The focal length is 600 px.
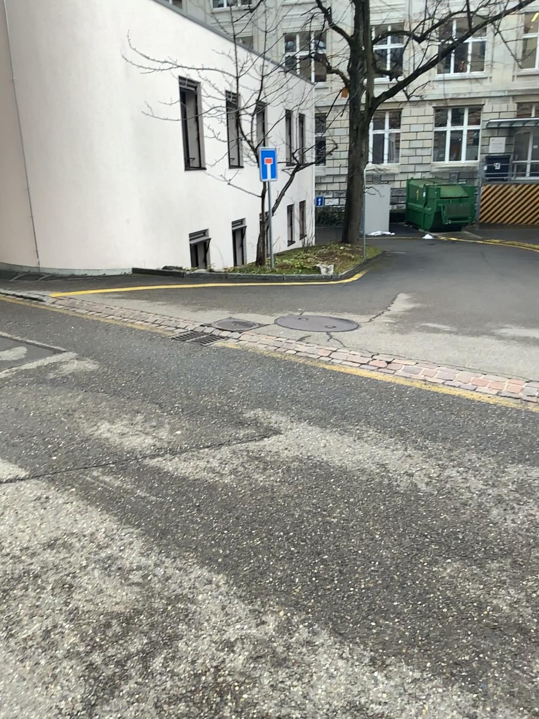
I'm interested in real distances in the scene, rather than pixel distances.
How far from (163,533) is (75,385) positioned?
2.09 meters

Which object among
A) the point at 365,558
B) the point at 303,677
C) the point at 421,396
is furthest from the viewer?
the point at 421,396

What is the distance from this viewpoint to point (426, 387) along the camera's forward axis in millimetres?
4590

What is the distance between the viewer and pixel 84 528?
109 inches

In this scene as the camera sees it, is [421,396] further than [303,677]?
Yes

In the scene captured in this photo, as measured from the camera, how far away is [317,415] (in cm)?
405

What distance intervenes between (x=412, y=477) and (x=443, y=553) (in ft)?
2.18

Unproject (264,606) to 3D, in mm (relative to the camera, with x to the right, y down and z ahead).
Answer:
(-17, 982, 2303)

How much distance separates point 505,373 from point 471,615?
3.00m

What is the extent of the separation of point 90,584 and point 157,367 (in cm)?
266

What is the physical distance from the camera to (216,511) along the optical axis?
2.94 metres

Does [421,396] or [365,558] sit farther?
[421,396]

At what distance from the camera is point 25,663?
2035 millimetres

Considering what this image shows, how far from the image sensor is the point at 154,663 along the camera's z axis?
80.3 inches

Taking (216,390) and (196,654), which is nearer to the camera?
(196,654)

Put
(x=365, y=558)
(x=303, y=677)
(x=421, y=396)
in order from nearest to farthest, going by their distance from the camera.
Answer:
1. (x=303, y=677)
2. (x=365, y=558)
3. (x=421, y=396)

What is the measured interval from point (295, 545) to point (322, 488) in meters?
0.52

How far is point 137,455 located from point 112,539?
2.72 ft

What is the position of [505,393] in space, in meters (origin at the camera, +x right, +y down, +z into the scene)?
(1.78, 0.31, 4.50)

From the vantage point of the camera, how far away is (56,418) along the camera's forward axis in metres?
3.91

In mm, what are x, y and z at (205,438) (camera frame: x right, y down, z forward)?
(-395, 538, 3719)

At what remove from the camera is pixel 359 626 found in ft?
7.29

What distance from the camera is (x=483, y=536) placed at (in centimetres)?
276
